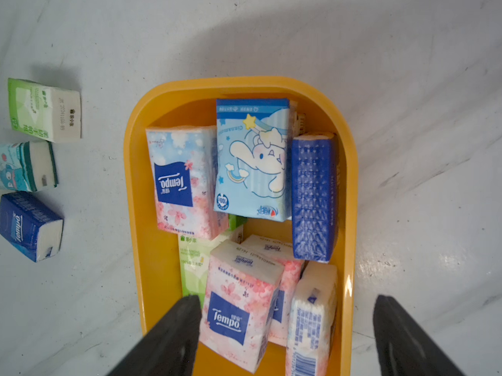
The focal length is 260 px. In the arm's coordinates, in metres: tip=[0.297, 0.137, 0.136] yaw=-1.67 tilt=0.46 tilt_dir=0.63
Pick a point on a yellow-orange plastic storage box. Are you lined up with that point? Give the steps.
Yellow-orange plastic storage box: at (181, 103)
Spot straight below the gripper: (323, 237)
Error right in the image ~ -0.101 m
Error up in the image ~ 0.077 m
Image right, in the arm's axes = (cos(yaw), sin(yaw)) = (cos(-1.67), sin(-1.67)) = (-0.099, -0.995)
Image up, in the arm's axes = (-sin(yaw), cos(yaw)) = (0.995, -0.099)
Move = error right * image right + error up * image up = -0.101 * (-0.099, -0.995) + 0.077 * (0.995, -0.099) = (0.087, 0.093) m
Goal = tip + move = (0.297, 0.137) + (0.087, 0.093) = (0.384, 0.230) m
Length of the move = sqrt(0.087**2 + 0.093**2) = 0.127 m
Lined up (within 0.02 m)? 0.127 >= 0.02, so no
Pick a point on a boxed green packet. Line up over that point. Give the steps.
Boxed green packet: at (43, 108)
Spot straight below the gripper: (323, 237)
Error right in the image ~ -0.286 m
Error up in the image ~ 0.078 m
Image right, in the arm's axes = (cos(yaw), sin(yaw)) = (cos(-1.67), sin(-1.67)) = (-0.099, -0.995)
Image up, in the arm's axes = (-sin(yaw), cos(yaw)) = (0.995, -0.099)
Move = error right * image right + error up * image up = -0.286 * (-0.099, -0.995) + 0.078 * (0.995, -0.099) = (0.106, 0.277) m
Goal = tip + move = (0.297, 0.137) + (0.106, 0.277) = (0.403, 0.414) m
Length of the move = sqrt(0.106**2 + 0.277**2) = 0.297 m
Lined up to begin with (within 0.02 m)? 0.297 >= 0.02, so no
